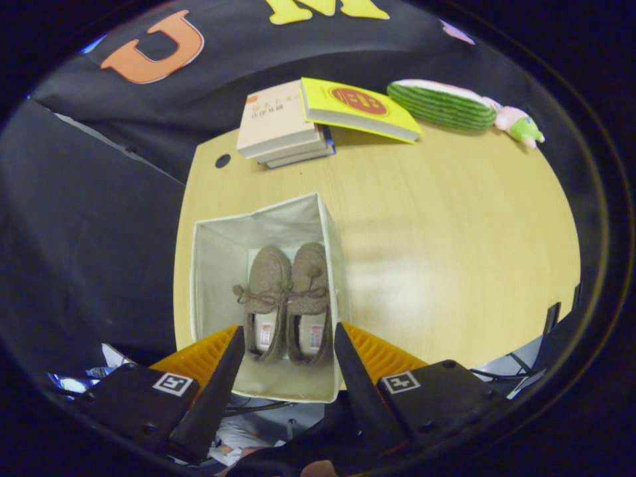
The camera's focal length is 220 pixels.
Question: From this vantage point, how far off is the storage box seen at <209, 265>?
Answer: 29.4 cm

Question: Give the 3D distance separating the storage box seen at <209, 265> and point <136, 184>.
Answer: 74.1 cm

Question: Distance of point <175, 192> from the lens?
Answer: 85.0 cm

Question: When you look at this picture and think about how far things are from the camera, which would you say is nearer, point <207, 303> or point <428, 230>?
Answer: point <207, 303>

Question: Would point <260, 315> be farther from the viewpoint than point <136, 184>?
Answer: no

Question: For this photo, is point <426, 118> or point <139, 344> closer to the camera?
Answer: point <426, 118>

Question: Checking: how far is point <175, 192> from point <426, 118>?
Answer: 104.3 cm

